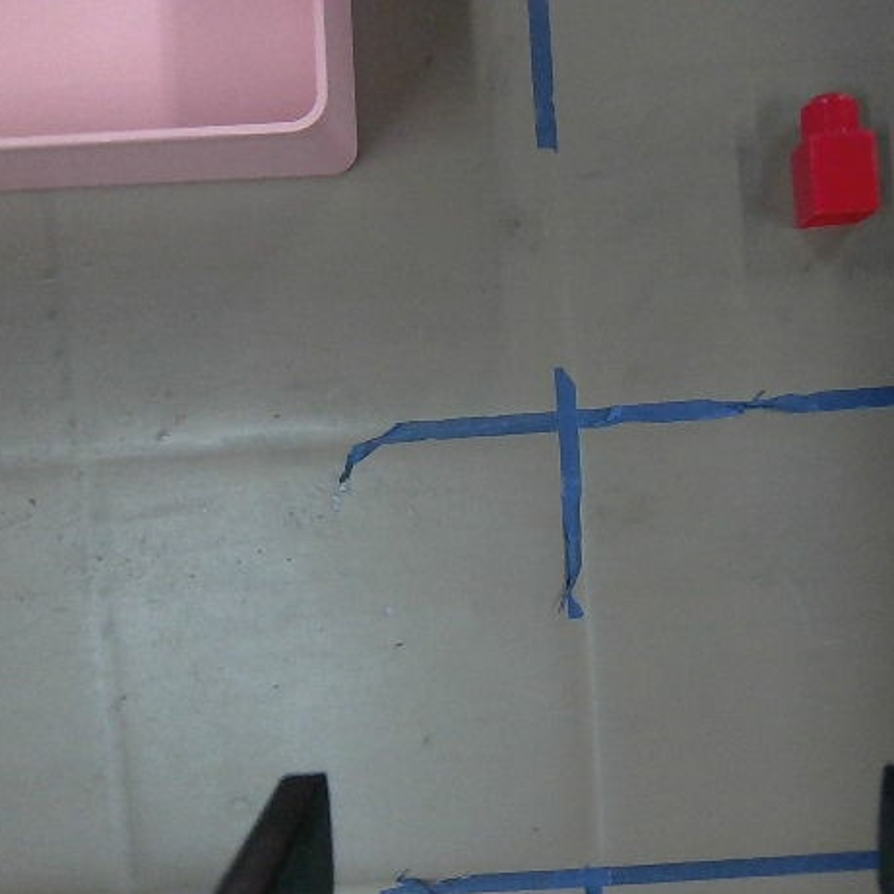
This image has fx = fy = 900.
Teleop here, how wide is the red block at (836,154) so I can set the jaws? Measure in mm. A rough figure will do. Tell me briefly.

About 37 millimeters across.

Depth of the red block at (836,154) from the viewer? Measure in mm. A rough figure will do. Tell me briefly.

417 millimeters.

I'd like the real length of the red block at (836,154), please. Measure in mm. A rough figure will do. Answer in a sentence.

My estimate is 60 millimeters.

